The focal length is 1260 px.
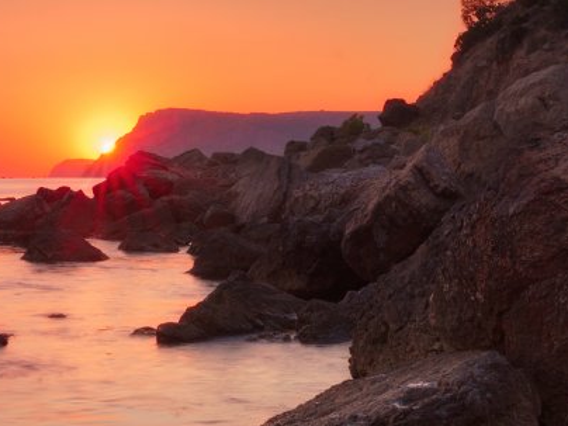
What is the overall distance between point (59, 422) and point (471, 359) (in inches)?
238

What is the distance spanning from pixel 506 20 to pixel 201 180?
26651 mm

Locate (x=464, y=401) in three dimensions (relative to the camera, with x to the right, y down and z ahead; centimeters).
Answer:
(133, 140, 944)

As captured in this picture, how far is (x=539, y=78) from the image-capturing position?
2431cm

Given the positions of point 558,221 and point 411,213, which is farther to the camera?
point 411,213

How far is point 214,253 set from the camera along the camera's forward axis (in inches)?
1297

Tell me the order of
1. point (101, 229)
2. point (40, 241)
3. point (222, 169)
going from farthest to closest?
point (222, 169) > point (101, 229) > point (40, 241)

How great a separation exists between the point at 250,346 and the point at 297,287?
449 centimetres

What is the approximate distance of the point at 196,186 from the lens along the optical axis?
2237 inches

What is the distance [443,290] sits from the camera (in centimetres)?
1232

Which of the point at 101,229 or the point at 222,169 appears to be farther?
the point at 222,169

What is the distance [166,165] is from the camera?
74024 millimetres

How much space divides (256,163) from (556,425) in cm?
2938

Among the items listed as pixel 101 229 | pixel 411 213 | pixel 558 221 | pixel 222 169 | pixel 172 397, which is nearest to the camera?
pixel 558 221

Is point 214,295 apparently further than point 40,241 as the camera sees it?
No

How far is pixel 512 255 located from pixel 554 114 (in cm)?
1178

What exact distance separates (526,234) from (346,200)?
17187 mm

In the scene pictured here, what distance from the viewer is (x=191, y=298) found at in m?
29.4

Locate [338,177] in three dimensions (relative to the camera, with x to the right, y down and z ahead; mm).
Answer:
(1327, -869, 31779)

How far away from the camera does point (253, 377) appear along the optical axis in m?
17.3

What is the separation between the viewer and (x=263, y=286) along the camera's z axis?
2242cm

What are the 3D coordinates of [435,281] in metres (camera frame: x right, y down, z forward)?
(1.48, 0.68, 12.55)

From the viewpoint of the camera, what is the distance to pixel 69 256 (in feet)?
129
